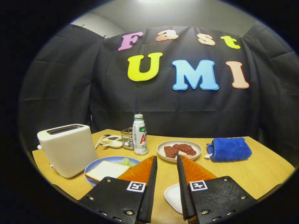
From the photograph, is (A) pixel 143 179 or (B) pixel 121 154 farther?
(B) pixel 121 154

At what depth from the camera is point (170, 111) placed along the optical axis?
71.9 cm

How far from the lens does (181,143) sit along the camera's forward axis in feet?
1.662

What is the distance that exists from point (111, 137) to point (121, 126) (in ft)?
0.708

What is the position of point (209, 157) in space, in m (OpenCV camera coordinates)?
(0.243, 0.220, 0.323)

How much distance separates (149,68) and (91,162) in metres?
0.812

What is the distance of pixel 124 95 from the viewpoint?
2.656 ft

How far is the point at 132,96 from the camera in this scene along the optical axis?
2.604 feet

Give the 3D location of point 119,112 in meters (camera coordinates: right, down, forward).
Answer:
(-0.261, 0.001, 0.832)

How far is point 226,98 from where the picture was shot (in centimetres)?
56.0

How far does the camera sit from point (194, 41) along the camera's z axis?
2.016 feet

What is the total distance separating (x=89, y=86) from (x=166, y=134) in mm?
941

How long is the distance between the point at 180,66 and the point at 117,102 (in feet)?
2.011

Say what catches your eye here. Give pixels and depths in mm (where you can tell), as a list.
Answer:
- leafy greens (127, 161): 313 mm
- wooden tabletop (264, 169)

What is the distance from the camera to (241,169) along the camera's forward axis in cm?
17.9

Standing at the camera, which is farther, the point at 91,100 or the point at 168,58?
the point at 91,100

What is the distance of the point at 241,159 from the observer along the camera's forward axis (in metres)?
0.226

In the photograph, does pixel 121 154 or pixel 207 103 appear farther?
pixel 207 103
